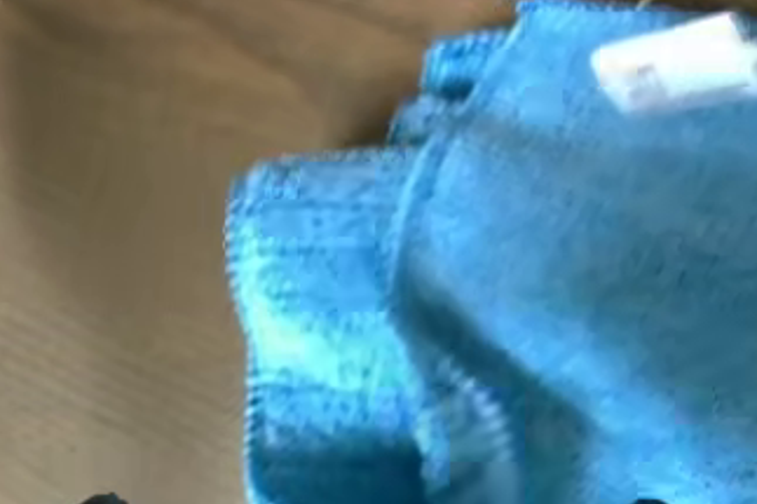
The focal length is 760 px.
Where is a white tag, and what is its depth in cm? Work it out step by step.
Location: (701, 66)
Opposite edges: (695, 20), (708, 104)
Span in the image = √((708 − 695)² + (104 − 20)²) = 85 px
Physical span ≈ 1.3 cm
Depth = focal length × physical span ÷ span in the image = 760 × 1.3 ÷ 85 = 11.6 cm
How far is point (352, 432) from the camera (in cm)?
13.8
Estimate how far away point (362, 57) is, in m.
0.178
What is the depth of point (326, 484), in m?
0.137
